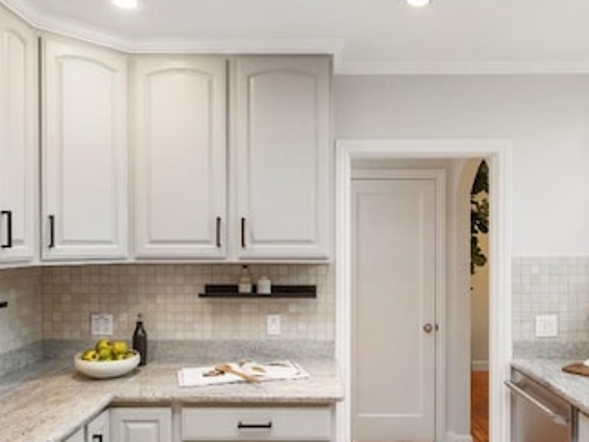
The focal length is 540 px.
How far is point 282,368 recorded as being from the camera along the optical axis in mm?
2635

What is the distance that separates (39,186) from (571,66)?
8.88ft

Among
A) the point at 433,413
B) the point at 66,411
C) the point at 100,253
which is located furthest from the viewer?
the point at 433,413

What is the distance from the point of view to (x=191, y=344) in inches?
114

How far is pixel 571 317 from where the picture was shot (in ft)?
9.29

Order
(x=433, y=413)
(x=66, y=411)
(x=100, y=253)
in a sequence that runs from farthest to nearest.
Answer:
1. (x=433, y=413)
2. (x=100, y=253)
3. (x=66, y=411)

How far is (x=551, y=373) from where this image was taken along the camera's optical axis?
249 cm

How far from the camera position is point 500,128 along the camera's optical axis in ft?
9.59

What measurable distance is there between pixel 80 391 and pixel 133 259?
647 mm

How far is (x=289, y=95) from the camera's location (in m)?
2.65

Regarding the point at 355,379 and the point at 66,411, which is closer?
the point at 66,411

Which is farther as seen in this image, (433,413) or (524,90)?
(433,413)

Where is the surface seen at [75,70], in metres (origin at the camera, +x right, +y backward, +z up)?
(-0.98, -2.49, 0.67)

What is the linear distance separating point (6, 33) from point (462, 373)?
11.3 ft

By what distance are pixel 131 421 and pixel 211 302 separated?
0.80m

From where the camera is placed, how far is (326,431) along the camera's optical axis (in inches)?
88.4

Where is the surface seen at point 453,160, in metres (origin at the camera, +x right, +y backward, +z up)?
(1.18, -3.97, 0.44)

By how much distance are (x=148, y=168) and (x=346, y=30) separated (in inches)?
44.6

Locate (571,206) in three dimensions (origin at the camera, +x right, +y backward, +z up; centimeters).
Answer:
(151, -288, 7)

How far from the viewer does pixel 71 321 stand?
9.62ft

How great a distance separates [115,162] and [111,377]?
1001mm

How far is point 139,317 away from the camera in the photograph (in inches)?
114

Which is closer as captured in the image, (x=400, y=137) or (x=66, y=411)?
(x=66, y=411)
